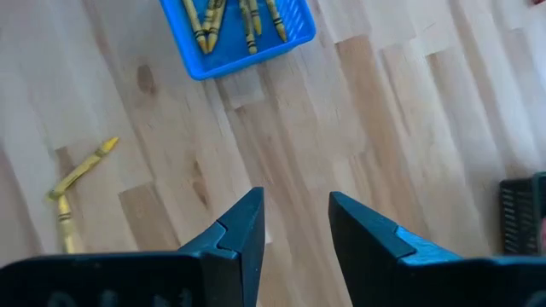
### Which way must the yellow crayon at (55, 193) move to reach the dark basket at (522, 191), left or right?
right

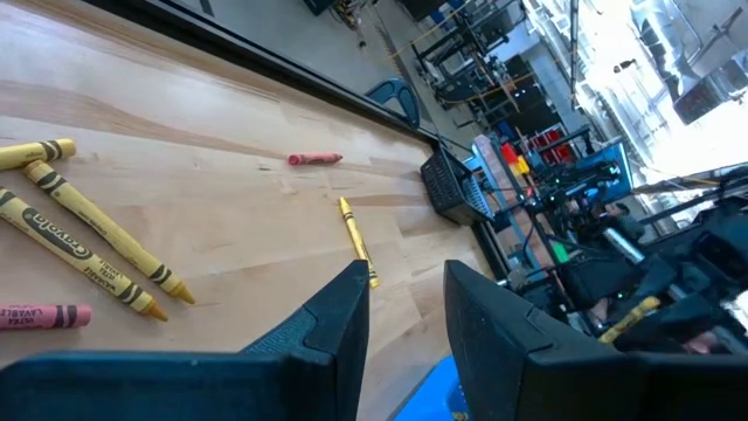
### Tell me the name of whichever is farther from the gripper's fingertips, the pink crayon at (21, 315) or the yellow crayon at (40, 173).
the yellow crayon

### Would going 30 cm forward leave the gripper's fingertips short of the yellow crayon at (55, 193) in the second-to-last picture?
no

